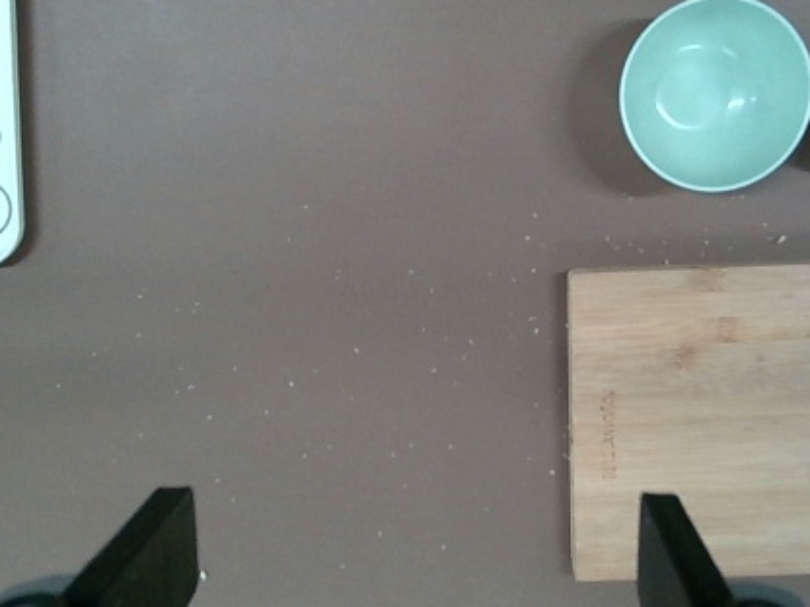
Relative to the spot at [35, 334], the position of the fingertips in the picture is lower.
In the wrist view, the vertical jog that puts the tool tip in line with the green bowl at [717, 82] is 122 mm up.
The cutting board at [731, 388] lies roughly 419 mm from the fingertips.
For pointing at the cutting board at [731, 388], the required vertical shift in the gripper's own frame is down.
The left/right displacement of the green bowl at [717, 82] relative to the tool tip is 175 mm to the right.
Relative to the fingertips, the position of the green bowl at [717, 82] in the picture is higher.
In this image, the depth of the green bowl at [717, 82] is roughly 498 mm.
